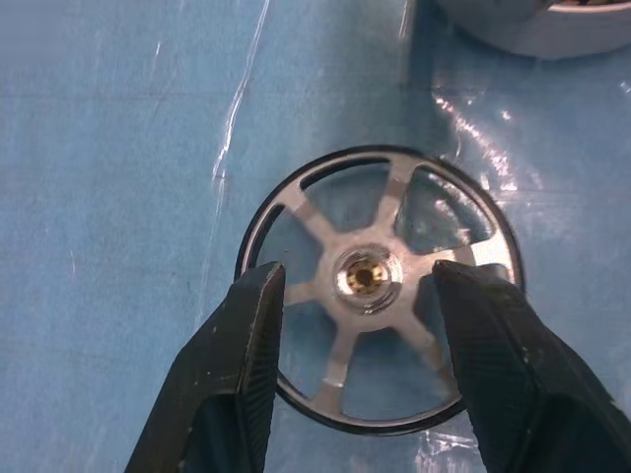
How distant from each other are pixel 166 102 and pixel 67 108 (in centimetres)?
4.8

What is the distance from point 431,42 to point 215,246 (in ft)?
0.356

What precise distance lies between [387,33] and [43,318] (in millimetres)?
178

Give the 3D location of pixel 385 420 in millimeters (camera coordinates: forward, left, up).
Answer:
(114, -21, -54)

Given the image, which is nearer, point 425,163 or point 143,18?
point 425,163

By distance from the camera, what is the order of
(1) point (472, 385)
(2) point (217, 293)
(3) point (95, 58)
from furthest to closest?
(3) point (95, 58) > (2) point (217, 293) > (1) point (472, 385)

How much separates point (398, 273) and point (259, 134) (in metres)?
0.075

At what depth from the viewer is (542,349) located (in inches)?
2.54

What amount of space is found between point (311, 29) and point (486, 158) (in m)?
0.082

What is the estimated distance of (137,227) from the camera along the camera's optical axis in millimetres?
157

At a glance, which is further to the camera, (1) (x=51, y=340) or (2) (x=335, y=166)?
(1) (x=51, y=340)

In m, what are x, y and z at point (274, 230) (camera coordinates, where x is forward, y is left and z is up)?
(0.144, 0.015, 0.003)

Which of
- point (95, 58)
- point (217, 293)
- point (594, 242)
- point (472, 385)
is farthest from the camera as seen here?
point (95, 58)

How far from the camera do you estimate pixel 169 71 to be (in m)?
0.161

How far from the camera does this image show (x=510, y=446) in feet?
0.212

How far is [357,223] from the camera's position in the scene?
134 millimetres

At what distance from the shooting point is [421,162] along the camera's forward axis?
12.8 cm

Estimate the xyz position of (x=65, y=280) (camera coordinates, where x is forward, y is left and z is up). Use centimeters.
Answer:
(16.0, 10.4, -1.7)

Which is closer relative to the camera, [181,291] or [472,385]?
[472,385]

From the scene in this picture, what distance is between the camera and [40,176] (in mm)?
168

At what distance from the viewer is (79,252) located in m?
0.160

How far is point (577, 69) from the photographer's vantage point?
0.410 feet
